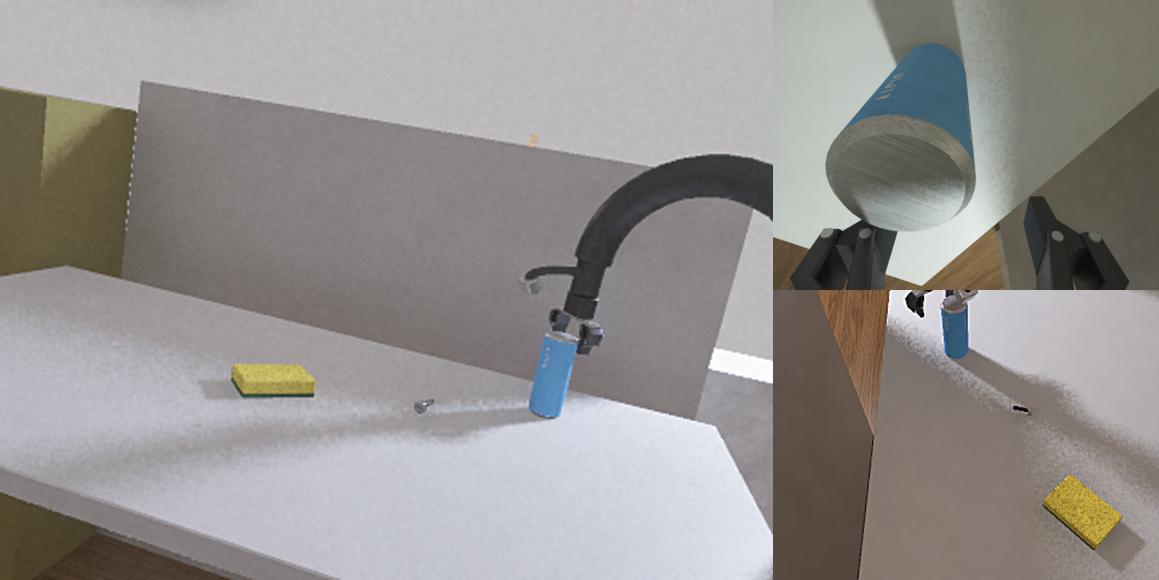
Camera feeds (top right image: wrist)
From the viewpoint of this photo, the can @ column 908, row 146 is 7cm away.
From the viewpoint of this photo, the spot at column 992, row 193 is 27cm away.
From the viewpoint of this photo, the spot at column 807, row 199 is 26cm away.
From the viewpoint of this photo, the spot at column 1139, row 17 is 18cm away.
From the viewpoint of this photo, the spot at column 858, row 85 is 20cm away.
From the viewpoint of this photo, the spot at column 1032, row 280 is 47cm away.
